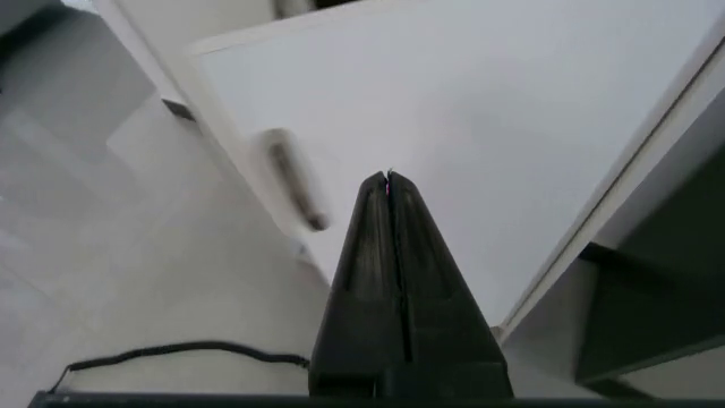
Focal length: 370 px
Estimate the real-world distance between pixel column 641, row 22 and pixel column 587, row 219. A rough figure will do. 8 inches
Is pixel column 576, row 179 nearer the camera than pixel column 675, row 70, or is it the reverse? pixel column 675, row 70
Pixel column 646, row 193 from pixel column 576, row 179, distance? A rough figure will do. 21 inches
Which has the larger distance to the camera, pixel column 641, row 22 or pixel column 551, row 270? pixel column 551, row 270
camera to pixel column 664, row 104 distance pls
A rough figure will do. 10 inches
Tell me the distance between the camera and pixel column 587, row 219. A rough figure will do. 15 inches
Range to pixel column 646, row 193? A rough figure will do. 29 inches
